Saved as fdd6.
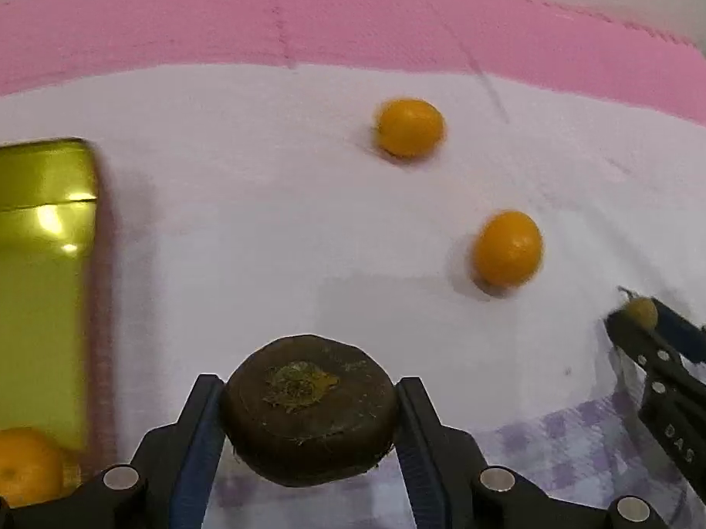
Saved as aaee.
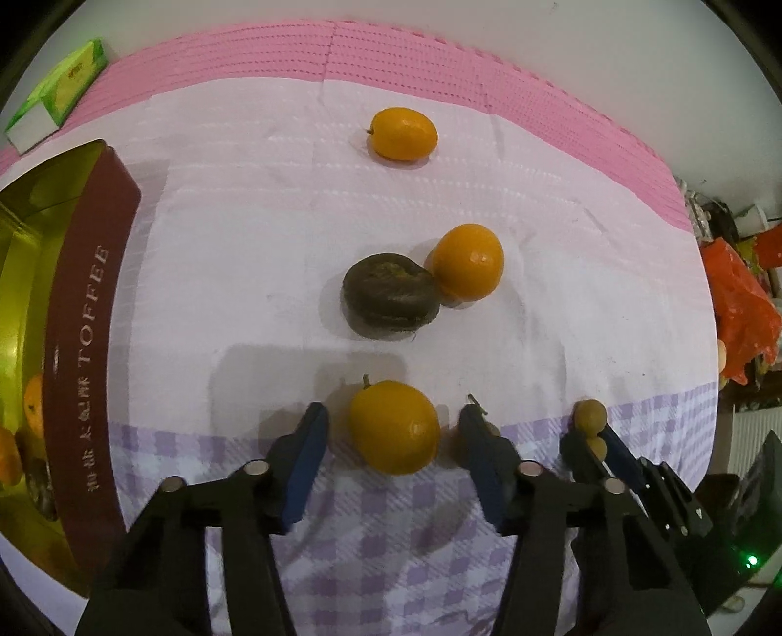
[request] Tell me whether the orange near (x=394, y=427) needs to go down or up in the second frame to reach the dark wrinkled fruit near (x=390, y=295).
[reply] up
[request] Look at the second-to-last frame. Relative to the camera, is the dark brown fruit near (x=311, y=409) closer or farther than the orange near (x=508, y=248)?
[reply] closer
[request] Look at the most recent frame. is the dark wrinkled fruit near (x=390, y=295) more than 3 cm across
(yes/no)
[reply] yes
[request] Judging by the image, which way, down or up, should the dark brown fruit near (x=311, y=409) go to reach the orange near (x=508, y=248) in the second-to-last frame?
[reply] up
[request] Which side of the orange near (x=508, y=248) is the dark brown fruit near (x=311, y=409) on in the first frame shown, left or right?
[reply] left
